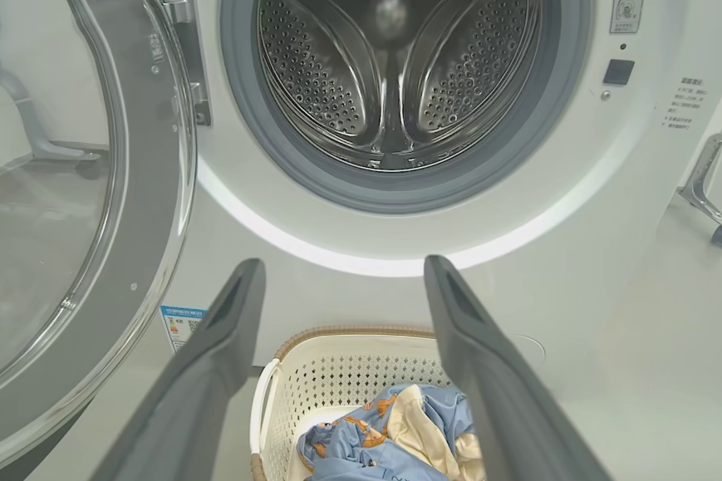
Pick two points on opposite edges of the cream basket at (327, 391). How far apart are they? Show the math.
Actual size ≈ 21.8 cm
Endpoints: (250, 452), (411, 327)
Size in pixels = √((411 - 250)² + (452 - 327)²) = 204 px
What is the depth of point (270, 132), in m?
0.410
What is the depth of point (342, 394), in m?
0.498
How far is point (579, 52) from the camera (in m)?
0.342
